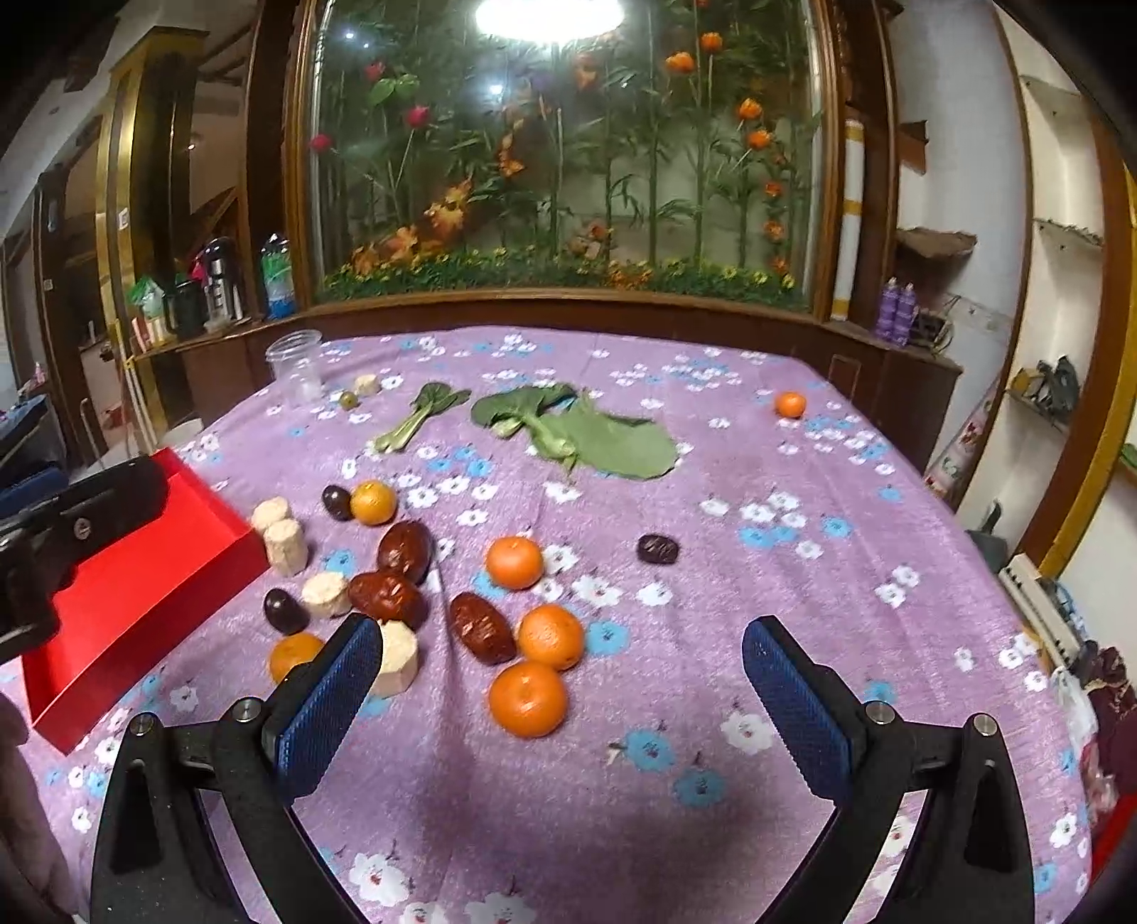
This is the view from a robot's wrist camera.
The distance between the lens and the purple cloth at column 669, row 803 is 0.15 m.
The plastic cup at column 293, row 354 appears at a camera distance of 0.45 m.
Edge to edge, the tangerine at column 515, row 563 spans 0.03 m.
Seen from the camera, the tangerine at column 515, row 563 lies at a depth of 0.24 m.
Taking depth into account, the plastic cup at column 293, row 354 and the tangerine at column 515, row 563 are 0.42 m apart.
